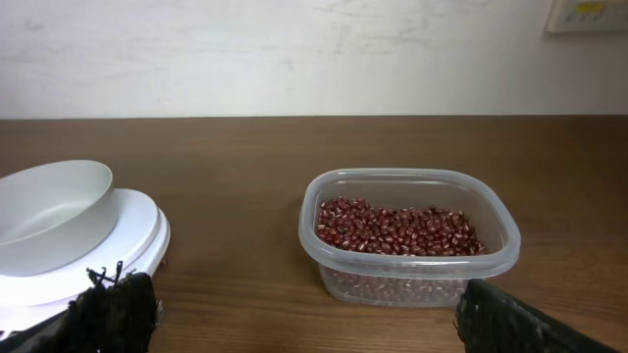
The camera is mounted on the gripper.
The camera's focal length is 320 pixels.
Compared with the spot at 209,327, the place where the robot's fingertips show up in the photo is higher.
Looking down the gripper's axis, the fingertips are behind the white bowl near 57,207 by 203 mm.
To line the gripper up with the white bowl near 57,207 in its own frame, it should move 258 mm to the left and 91 mm down.
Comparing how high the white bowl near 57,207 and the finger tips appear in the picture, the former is higher.
